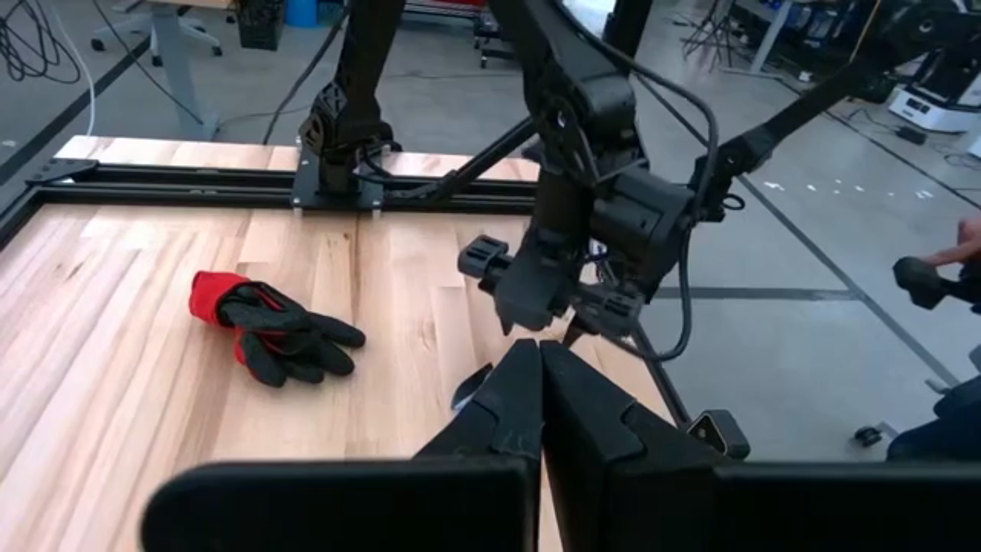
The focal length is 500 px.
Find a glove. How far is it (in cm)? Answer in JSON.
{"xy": [287, 336], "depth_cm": 47.4}
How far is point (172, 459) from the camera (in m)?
0.412
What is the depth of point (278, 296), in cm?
50.3
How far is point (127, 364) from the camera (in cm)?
47.3
